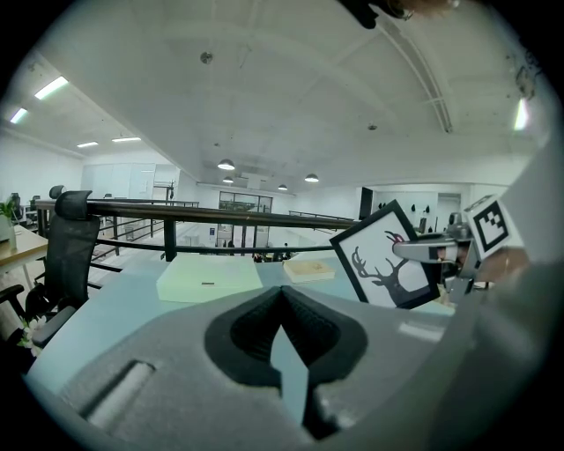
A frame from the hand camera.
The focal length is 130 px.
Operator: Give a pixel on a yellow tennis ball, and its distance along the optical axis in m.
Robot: I'd need a view that shows the yellow tennis ball, and this one doesn't.
